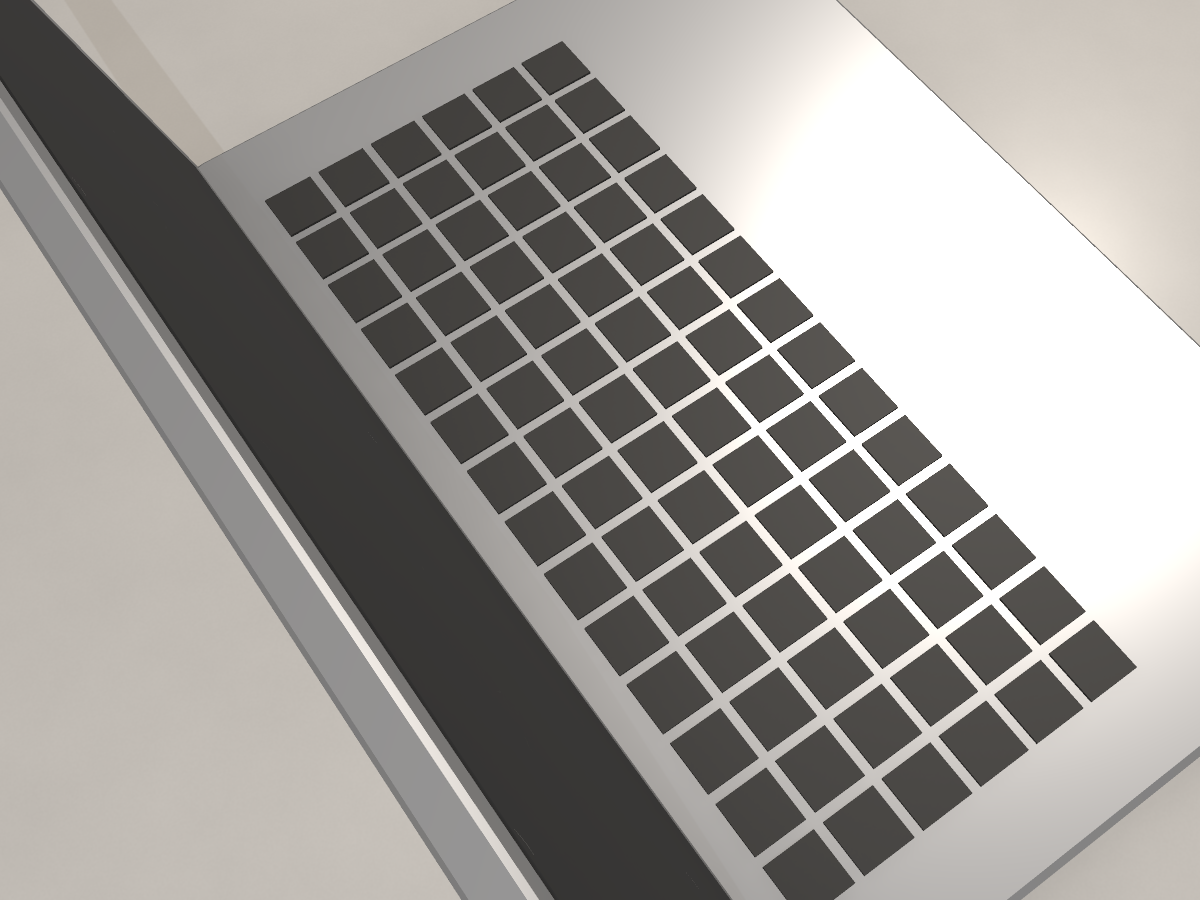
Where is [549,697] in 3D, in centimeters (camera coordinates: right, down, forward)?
(-1.1, 5.3, 31.9)

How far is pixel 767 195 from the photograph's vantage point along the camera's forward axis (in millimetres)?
460

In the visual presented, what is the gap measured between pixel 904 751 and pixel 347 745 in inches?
5.68

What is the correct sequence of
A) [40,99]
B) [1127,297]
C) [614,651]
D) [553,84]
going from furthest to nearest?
[553,84] → [1127,297] → [614,651] → [40,99]

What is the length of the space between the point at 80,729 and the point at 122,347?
20.7cm

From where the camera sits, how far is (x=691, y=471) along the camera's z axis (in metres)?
0.416

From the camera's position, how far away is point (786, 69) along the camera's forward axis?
0.483 m

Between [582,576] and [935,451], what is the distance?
10.5cm

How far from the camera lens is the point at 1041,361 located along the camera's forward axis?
1.416 feet

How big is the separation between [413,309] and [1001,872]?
224 millimetres

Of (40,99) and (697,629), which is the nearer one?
(40,99)

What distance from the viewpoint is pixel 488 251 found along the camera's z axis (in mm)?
450

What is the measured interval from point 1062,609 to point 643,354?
0.445 ft

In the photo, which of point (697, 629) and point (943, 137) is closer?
point (697, 629)

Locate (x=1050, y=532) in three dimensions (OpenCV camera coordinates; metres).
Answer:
(0.123, 0.022, 0.407)

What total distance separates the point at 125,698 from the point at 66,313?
0.127m

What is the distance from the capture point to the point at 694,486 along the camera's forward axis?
1.353 feet

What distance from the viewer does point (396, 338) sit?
1.427 ft

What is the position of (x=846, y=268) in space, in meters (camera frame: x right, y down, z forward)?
(0.074, -0.054, 0.447)

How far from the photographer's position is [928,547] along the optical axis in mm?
404

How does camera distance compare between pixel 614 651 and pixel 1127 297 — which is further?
pixel 1127 297

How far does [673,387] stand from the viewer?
1.401ft

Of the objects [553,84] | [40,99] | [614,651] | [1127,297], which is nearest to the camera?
[40,99]
